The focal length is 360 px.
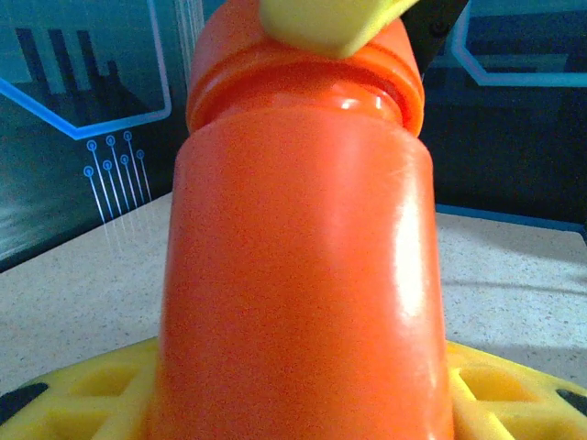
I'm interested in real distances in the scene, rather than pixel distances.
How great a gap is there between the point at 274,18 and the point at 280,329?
0.045 meters

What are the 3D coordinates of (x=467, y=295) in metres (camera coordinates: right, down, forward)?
(0.196, 0.086, 0.401)

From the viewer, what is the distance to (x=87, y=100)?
0.572 m

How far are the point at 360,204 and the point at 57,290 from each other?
0.493m

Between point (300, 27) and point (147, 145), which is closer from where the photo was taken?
point (300, 27)

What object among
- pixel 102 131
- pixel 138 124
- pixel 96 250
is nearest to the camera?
pixel 96 250

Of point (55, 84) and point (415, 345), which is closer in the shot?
point (415, 345)

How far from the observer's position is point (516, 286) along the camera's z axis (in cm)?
41.3

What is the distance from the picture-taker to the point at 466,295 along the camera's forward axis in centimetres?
40.1

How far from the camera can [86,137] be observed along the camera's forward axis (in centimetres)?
57.9

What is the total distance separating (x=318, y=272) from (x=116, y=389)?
0.048m

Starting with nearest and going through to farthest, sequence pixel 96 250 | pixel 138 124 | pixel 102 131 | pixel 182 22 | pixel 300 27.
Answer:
1. pixel 300 27
2. pixel 96 250
3. pixel 102 131
4. pixel 138 124
5. pixel 182 22

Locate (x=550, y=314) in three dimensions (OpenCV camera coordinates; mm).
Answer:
(267, 99, 367)

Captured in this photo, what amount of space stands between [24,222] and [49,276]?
111 mm

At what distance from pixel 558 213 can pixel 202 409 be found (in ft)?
2.265

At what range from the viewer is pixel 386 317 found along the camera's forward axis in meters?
0.052

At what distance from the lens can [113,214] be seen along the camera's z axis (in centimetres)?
64.4

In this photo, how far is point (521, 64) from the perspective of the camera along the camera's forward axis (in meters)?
0.524

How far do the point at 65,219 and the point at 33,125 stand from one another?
14.8 cm

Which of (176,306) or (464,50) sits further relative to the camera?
(464,50)

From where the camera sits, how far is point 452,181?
2.068 feet

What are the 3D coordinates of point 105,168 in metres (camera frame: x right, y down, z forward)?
(-0.327, -0.089, 0.618)

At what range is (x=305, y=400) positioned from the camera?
0.151ft
